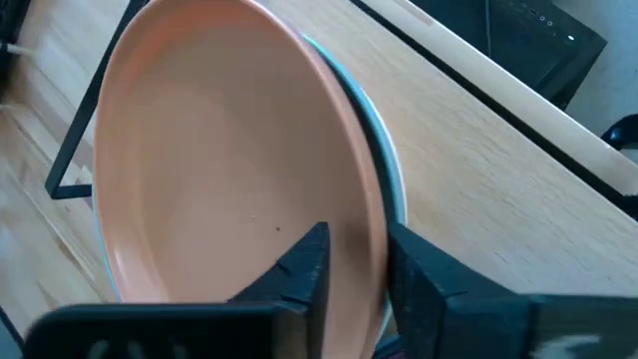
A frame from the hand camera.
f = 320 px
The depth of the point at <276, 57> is 12.0 centimeters.
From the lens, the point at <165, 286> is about 18.3 centimeters away.
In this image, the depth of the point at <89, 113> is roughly 18.4 centimeters.
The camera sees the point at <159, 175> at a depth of 18.1 centimeters.
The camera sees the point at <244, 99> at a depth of 14.0 centimeters.
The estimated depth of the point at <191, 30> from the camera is 14.3 centimeters.
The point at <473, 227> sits 14.4 centimeters from the camera.
